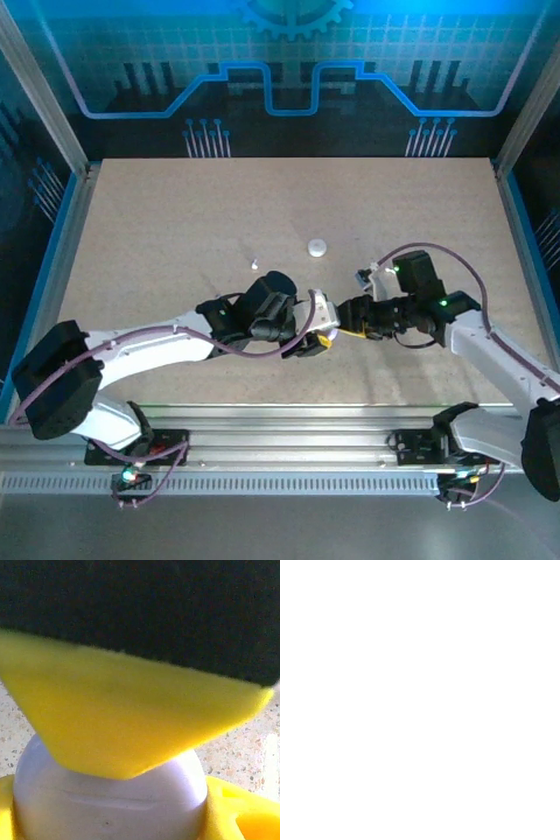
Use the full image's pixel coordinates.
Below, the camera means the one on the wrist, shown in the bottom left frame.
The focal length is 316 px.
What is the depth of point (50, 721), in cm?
4.5
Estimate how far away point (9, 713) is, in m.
0.241
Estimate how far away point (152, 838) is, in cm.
7.0
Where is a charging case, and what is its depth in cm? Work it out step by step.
Location: (110, 832)
Edge pixels: (15, 801), (202, 821)
Size in the image = sqrt((202 - 15)^2 + (821 - 801)^2) = 188 px
Real size ≈ 4.3 cm
Distance from the camera = focal length * real size / size in the image = 316 * 4.3 / 188 = 7.2 cm
